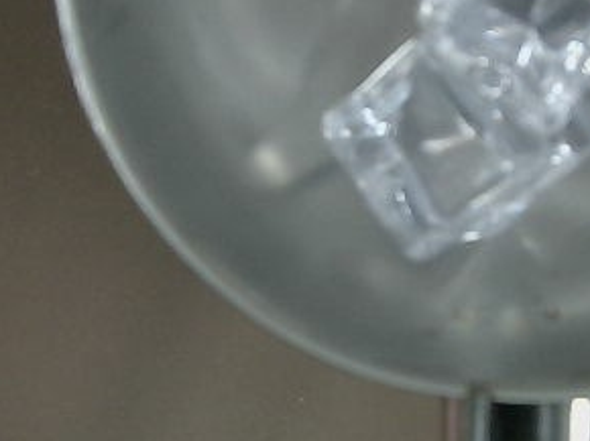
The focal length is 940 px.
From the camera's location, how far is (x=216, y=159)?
11.1 cm

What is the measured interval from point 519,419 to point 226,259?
0.04 m

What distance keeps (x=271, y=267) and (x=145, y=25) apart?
3.2cm

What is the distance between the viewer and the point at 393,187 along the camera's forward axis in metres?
0.12

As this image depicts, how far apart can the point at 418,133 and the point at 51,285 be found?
0.19m

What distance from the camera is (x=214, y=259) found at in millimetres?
104

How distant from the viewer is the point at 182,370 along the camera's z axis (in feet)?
0.97

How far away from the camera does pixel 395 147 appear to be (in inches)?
4.62

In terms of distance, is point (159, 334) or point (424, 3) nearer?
point (424, 3)

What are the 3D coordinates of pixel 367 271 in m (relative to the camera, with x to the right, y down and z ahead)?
(0.008, 0.006, 0.108)

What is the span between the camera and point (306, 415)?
0.30 m

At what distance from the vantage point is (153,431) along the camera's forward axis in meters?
0.30

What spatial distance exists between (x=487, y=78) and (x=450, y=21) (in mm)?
11

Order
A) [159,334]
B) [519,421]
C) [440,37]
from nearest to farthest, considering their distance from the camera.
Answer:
[519,421], [440,37], [159,334]

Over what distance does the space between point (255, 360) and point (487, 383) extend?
200mm

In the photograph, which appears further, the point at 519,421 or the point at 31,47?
the point at 31,47

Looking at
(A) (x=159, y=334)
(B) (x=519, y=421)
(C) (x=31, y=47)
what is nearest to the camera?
(B) (x=519, y=421)

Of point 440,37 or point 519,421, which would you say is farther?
point 440,37

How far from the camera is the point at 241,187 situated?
0.362 ft

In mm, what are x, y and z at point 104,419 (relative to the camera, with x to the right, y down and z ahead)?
(-58, 62, 305)

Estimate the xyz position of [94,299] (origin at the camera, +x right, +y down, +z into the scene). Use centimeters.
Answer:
(-5.8, 2.3, 29.0)

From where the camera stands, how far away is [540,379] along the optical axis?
0.10m

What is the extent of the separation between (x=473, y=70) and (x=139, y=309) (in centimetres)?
19.0
